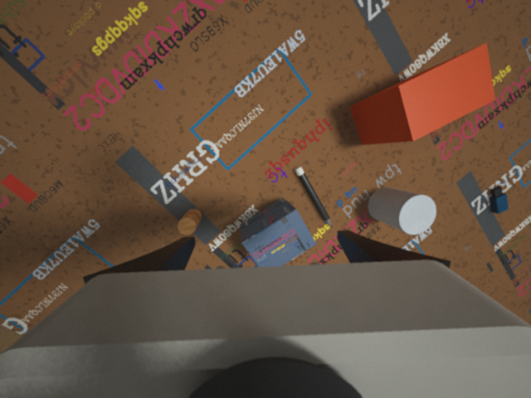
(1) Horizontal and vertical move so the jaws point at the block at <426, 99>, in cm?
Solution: 14.0 right, 9.2 up
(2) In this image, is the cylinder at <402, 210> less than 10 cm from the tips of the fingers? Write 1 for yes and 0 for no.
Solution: 0
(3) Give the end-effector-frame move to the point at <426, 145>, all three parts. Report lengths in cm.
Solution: 21.4 right, 5.1 up, 15.9 forward
